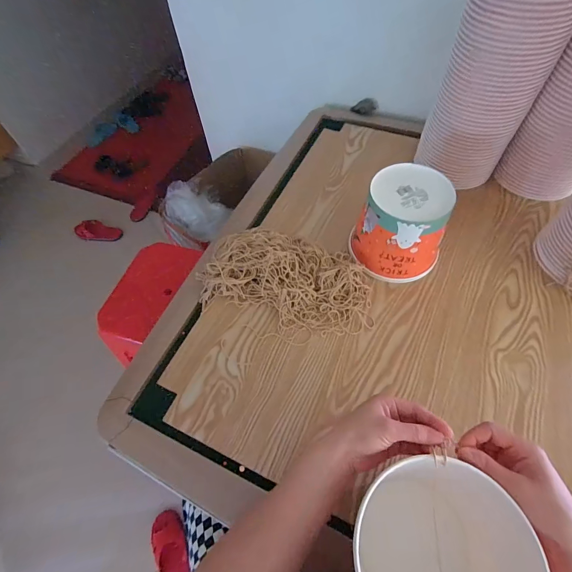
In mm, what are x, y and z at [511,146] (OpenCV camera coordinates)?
(447, -276, 656)

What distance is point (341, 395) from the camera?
50.3 centimetres

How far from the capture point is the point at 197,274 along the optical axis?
24.84 inches

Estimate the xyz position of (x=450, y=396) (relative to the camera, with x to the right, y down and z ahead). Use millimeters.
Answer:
(245, 165, 495)

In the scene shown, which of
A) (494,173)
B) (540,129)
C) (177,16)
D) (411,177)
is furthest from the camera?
(177,16)

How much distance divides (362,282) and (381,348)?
0.119 meters

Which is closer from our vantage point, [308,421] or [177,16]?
[308,421]

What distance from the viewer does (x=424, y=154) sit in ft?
2.369

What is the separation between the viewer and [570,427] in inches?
18.18

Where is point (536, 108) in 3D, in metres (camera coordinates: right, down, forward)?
(0.451, -0.320, 0.595)

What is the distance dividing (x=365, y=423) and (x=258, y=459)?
0.189 metres

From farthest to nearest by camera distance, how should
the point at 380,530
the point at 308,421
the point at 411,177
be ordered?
the point at 411,177, the point at 308,421, the point at 380,530

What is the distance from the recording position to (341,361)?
20.88 inches

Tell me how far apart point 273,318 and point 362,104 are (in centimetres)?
66.9

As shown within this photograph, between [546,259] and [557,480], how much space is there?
1.365ft

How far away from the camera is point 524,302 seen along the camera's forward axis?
56.5 centimetres

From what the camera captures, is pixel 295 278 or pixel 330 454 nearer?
pixel 330 454

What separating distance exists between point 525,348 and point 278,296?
0.402 m

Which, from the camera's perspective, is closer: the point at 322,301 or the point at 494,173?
the point at 322,301

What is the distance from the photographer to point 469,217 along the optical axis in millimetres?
670

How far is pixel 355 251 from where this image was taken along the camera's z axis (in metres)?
0.615

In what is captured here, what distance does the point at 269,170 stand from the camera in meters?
0.841

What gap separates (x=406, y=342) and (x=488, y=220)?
0.329 meters
